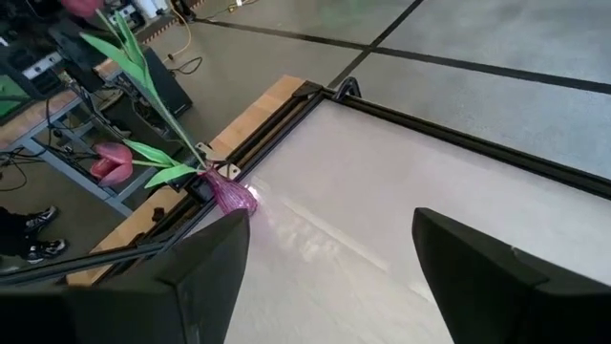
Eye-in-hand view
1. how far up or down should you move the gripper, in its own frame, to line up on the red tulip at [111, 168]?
Down by 8.1 cm
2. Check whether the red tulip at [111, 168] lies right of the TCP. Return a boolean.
False
